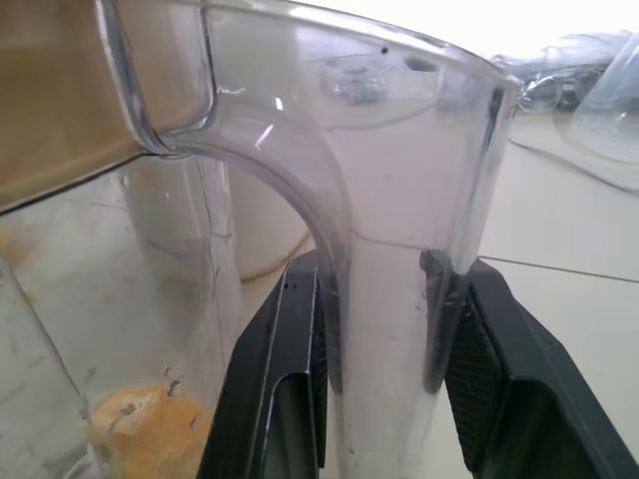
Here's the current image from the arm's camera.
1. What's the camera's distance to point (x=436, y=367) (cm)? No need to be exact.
about 8 cm
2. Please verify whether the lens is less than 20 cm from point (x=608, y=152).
nope
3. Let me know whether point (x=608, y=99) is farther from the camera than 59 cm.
nope
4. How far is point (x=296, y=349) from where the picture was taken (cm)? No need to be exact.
about 6 cm
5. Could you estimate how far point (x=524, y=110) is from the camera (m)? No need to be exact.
about 0.46 m
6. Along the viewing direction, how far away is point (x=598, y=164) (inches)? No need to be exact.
about 14 in
